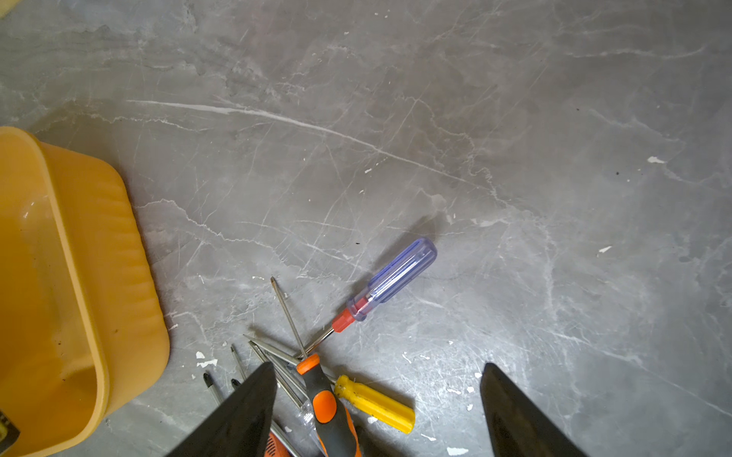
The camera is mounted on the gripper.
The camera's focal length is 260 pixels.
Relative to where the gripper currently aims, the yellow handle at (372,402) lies 0 cm right and 12 cm down.
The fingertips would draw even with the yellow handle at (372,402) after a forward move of 6 cm.
